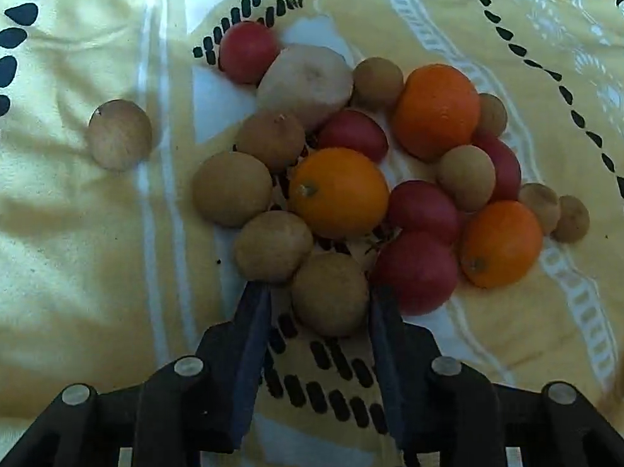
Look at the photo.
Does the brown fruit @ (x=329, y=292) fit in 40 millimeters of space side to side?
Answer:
Yes.
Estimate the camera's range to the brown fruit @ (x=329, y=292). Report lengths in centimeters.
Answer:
10.9 centimeters.
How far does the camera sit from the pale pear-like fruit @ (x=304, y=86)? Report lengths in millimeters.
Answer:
144 millimeters.
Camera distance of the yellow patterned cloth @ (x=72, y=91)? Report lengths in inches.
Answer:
4.9 inches.
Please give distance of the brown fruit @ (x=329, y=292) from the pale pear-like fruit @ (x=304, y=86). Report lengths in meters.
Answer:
0.079 meters.
